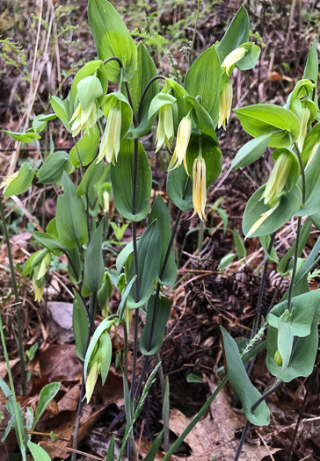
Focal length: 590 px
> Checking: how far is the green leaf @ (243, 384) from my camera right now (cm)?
26.6
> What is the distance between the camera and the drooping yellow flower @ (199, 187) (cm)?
25.4
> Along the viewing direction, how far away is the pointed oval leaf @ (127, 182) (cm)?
28.7
